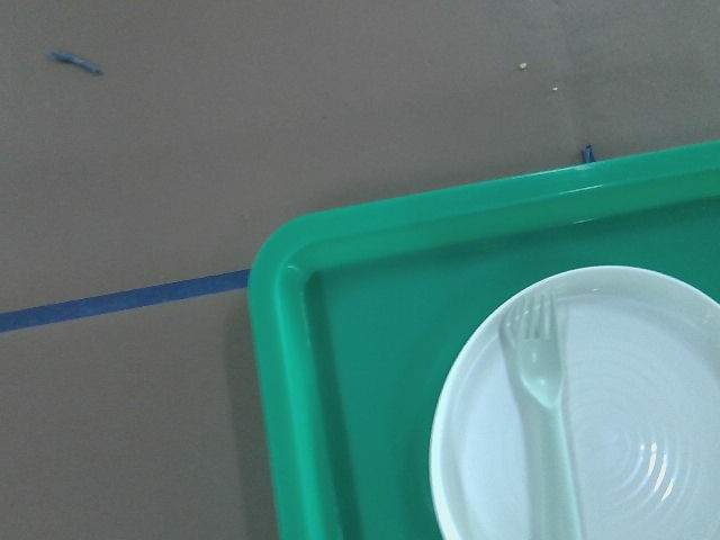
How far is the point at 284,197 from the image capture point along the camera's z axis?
0.29 metres

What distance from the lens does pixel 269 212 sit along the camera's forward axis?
0.28 metres

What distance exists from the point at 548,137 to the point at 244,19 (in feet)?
0.61

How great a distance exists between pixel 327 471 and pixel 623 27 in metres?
0.30

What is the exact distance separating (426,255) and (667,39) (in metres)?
0.20

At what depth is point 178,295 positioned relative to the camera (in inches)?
10.89

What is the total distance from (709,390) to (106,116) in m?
0.36

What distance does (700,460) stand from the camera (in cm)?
27.3

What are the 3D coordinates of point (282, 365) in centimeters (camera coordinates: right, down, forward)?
(-3.6, 4.3, 24.4)

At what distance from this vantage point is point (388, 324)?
280 mm

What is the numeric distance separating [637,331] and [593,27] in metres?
0.18

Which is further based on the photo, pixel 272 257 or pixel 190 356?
pixel 190 356

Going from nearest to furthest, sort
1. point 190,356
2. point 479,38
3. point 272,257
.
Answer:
point 272,257 → point 190,356 → point 479,38

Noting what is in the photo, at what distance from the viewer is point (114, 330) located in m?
0.27

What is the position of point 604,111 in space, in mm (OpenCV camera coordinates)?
(142, -93, 302)

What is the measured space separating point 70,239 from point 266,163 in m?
0.11

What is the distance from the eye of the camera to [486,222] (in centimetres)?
27.0

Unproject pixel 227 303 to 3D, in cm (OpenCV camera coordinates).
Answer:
(-7.0, 1.6, 27.7)

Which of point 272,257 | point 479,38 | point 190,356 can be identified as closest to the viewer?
point 272,257

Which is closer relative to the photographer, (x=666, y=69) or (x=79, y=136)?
(x=79, y=136)

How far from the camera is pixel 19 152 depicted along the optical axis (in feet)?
0.92

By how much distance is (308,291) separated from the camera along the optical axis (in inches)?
10.91
